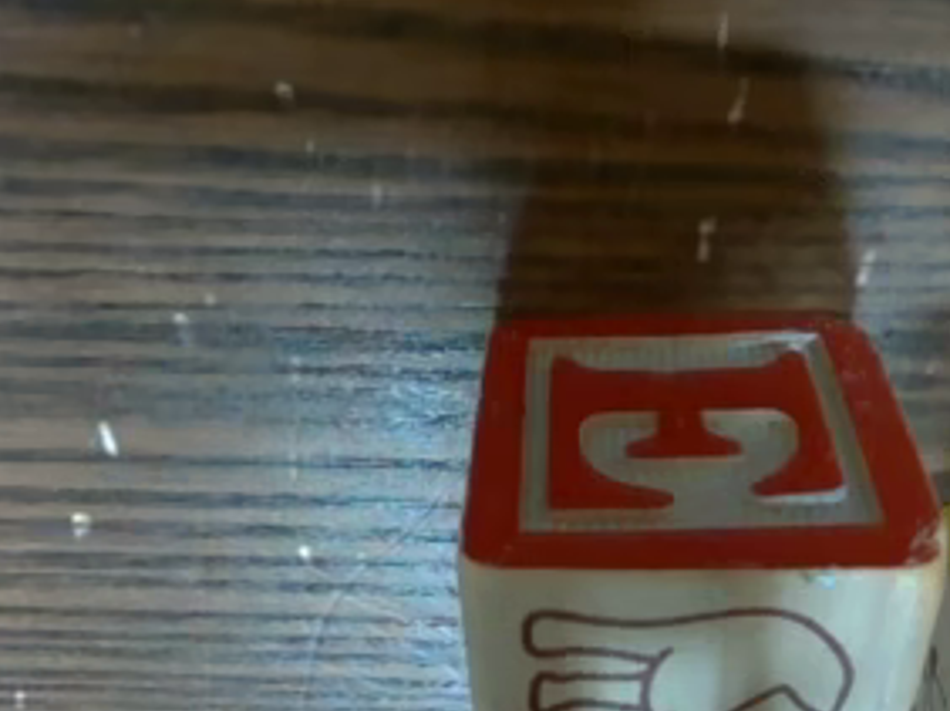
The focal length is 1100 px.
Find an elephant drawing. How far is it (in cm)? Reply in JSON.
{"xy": [692, 702], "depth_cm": 7.1}
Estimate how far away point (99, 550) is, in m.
0.10
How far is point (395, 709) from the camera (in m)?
0.12
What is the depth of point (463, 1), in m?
0.07
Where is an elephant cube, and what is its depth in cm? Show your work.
Pixel: (705, 564)
Edges: (463, 593), (938, 583)
Size in pixels = sqrt((938 - 463)^2 + (593 - 583)^2) = 475 px
Actual size: about 2.8 cm
Distance from the camera = focal length * actual size / size in pixels = 1100 * 2.8 / 475 = 6.5 cm
